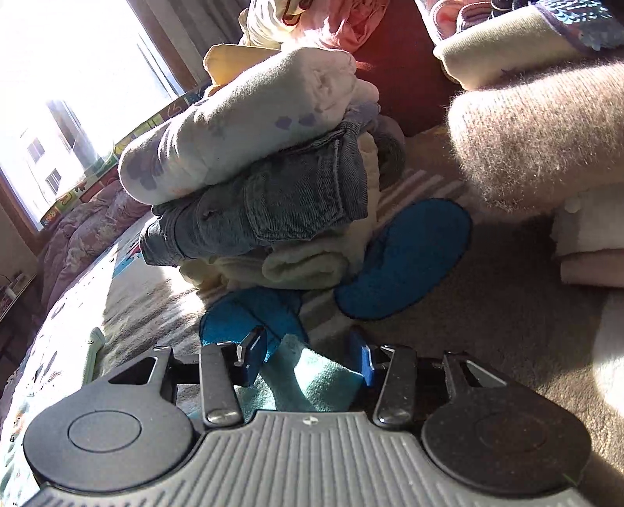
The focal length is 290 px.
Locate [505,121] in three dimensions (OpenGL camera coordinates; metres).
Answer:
(0.068, 0.049, -0.074)

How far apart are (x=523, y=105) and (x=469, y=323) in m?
0.09

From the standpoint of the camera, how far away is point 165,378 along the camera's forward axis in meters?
0.07

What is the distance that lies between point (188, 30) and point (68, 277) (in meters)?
1.47

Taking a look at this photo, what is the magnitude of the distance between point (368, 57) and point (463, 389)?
15.93 inches

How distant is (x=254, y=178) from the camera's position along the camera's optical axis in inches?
6.64

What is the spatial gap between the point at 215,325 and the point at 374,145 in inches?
7.99

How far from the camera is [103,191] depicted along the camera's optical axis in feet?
4.23

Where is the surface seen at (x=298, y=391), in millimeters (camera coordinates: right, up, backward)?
(-4, -50, -106)

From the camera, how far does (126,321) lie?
0.30 metres

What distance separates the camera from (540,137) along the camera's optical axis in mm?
65

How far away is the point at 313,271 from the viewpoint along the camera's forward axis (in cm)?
17.4

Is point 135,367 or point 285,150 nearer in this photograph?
point 135,367

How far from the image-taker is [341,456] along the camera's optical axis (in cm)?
4.6

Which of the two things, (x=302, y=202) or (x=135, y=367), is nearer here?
(x=135, y=367)

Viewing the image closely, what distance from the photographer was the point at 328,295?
0.562ft

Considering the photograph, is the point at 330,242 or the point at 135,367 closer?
the point at 135,367

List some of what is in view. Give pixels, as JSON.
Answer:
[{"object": "teal sleeve cuff", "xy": [316, 384]}]
